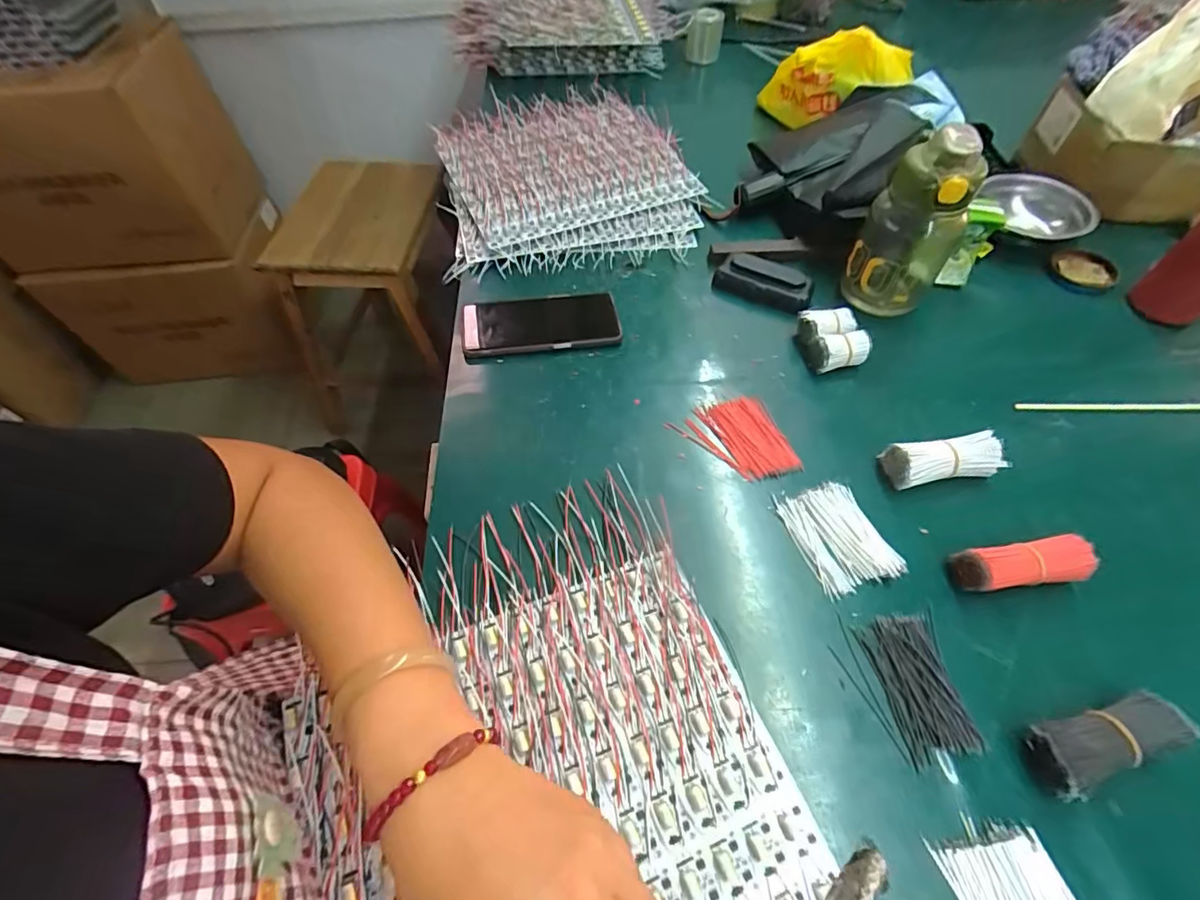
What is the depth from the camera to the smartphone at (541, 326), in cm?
55.5
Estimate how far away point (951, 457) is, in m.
0.430
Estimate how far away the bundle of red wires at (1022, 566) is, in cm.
39.7
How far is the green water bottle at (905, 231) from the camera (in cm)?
51.7
